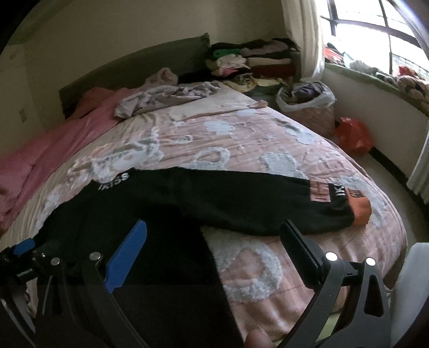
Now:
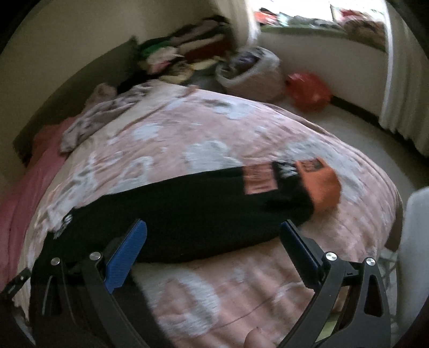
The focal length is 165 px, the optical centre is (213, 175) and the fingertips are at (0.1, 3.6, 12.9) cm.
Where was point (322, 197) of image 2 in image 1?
[360, 215]
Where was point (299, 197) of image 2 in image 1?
[344, 210]
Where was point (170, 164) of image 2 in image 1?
[249, 161]
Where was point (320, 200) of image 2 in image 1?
[358, 217]
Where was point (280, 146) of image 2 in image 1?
[335, 175]
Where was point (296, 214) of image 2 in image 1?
[342, 221]
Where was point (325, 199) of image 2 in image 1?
[361, 217]
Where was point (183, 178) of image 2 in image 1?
[263, 175]
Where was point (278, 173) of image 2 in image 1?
[333, 192]
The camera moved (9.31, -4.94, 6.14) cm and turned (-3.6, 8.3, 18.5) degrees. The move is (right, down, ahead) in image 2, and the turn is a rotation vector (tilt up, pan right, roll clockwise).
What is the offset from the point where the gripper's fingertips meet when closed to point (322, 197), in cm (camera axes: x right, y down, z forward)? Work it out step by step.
In image 1: (360, 215)
Lens distortion: too large to triangulate
Depth by eye ~ 15.8 cm
Right of the camera ~ 12.6 cm
Down from the camera ~ 2.5 cm
Offset = (right, down, depth) - fingertips = (12.6, 2.5, 15.8) - (0.1, 3.6, 12.9) = (12.5, -1.1, 2.9) cm
If I closed now, would that point be between the fingertips? no
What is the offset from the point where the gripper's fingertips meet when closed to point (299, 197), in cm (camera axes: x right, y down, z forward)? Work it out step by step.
In image 1: (344, 210)
Lens distortion: too large to triangulate
Depth by eye ~ 17.1 cm
Right of the camera ~ 9.9 cm
Down from the camera ~ 2.5 cm
Offset = (right, down, depth) - fingertips = (9.9, 2.5, 17.1) - (0.1, 3.6, 12.9) = (9.8, -1.1, 4.2) cm
If I closed now, would that point be between the fingertips? no
